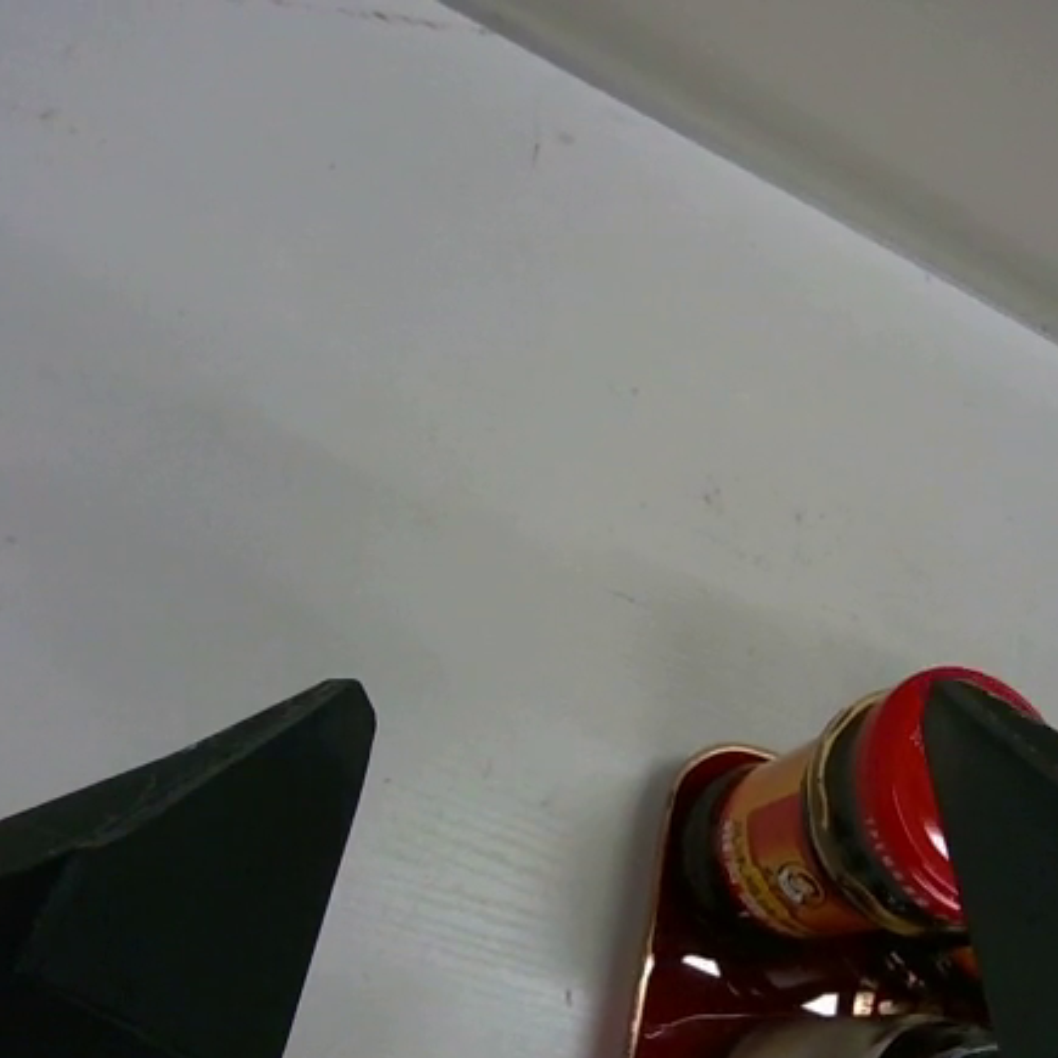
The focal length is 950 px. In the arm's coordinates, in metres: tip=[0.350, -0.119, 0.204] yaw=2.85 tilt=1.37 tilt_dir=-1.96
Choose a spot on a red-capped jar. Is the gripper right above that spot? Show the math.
Red-capped jar: at (818, 840)
Spot straight below the gripper: (409, 892)
Offset right in the picture ≈ 0.087 m
Offset up in the picture ≈ 0.003 m
Picture right, in the arm's axes = (cos(yaw), sin(yaw)) = (cos(2.85), sin(2.85)) = (-0.958, 0.287)
Picture up, in the arm's axes = (-sin(yaw), cos(yaw)) = (-0.287, -0.958)
Move = offset right × picture right + offset up × picture up = 0.087 × (-0.958, 0.287) + 0.003 × (-0.287, -0.958) = (-0.084, 0.022) m
Goal = tip + move = (0.350, -0.119) + (-0.084, 0.022) = (0.266, -0.097) m
Length of the move = √((-0.084)² + 0.022²) = 0.087 m
Lined up (within 0.02 m)? 0.087 ≥ 0.02, so no
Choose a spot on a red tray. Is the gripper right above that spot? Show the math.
Red tray: at (708, 983)
Spot straight below the gripper: (409, 892)
Offset right in the picture ≈ 0.102 m
Offset up in the picture ≈ -0.025 m
Picture right, in the arm's axes = (cos(yaw), sin(yaw)) = (cos(2.85), sin(2.85)) = (-0.958, 0.287)
Picture up, in the arm's axes = (-sin(yaw), cos(yaw)) = (-0.287, -0.958)
Move = offset right × picture right + offset up × picture up = 0.102 × (-0.958, 0.287) + (-0.025) × (-0.287, -0.958) = (-0.091, 0.053) m
Goal = tip + move = (0.350, -0.119) + (-0.091, 0.053) = (0.259, -0.066) m
Length of the move = √((-0.091)² + 0.053²) = 0.105 m
Lined up (within 0.02 m)? 0.105 ≥ 0.02, so no
